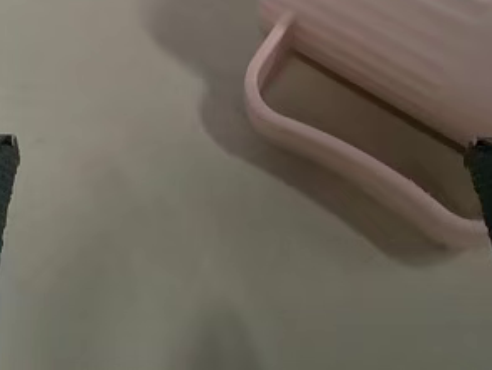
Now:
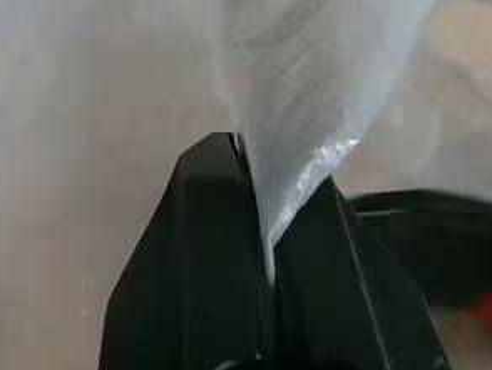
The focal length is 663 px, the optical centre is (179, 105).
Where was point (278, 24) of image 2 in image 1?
out of view
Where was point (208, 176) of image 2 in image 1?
on the gripper
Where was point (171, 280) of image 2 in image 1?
on the gripper
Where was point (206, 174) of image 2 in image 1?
on the gripper
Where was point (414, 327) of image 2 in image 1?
on the gripper
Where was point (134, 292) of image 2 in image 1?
on the gripper
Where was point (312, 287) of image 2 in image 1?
on the gripper
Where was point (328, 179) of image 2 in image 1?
on the gripper
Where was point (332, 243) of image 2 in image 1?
on the gripper
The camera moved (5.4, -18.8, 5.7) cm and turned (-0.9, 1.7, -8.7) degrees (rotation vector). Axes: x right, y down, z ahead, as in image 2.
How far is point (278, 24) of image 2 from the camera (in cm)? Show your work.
Match in image 1: out of view, so can't triangulate
Estimated depth ~ 9.0 cm
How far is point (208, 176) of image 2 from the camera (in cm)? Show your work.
Match in image 1: it moves with the camera, so can't triangulate
Estimated depth ~ 7.2 cm
